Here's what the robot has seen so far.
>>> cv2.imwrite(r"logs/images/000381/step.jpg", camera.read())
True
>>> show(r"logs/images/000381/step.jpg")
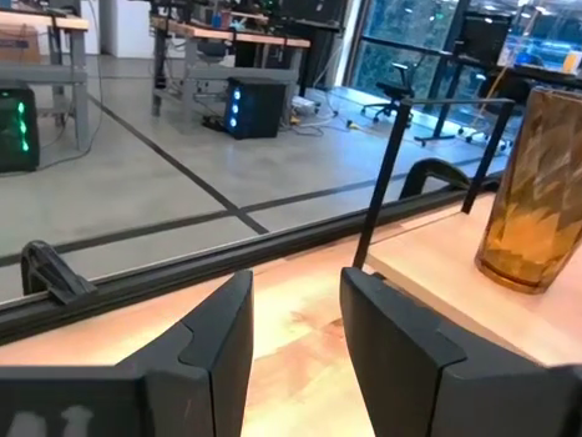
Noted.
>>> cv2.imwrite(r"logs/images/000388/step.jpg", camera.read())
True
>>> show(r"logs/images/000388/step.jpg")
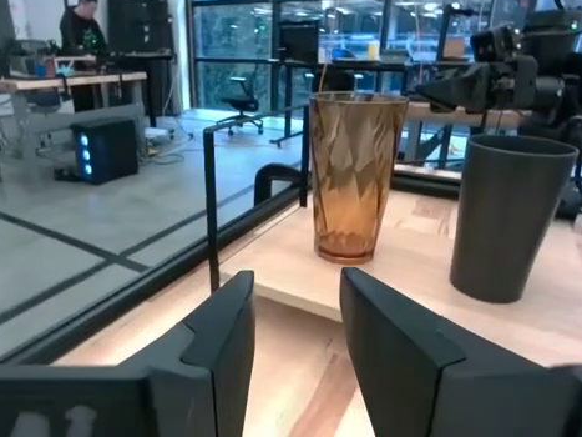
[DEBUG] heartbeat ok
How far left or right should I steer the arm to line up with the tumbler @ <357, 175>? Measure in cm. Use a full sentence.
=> The lateral offset of the tumbler @ <357, 175> from the gripper fingertips is 7.6 cm to the right.
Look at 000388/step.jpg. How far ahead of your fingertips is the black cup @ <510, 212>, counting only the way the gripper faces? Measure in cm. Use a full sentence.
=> The forward offset of the black cup @ <510, 212> from the gripper's fingertips along the approach axis is 18.9 cm.
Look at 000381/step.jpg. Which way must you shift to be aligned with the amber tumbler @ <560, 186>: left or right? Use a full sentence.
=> To bring the tool in line with the amber tumbler @ <560, 186>, nudge it right.
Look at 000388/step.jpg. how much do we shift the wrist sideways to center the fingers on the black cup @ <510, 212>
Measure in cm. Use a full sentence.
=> Relative to the jaws, the side-to-side position of the black cup @ <510, 212> is 17.9 cm to the right.
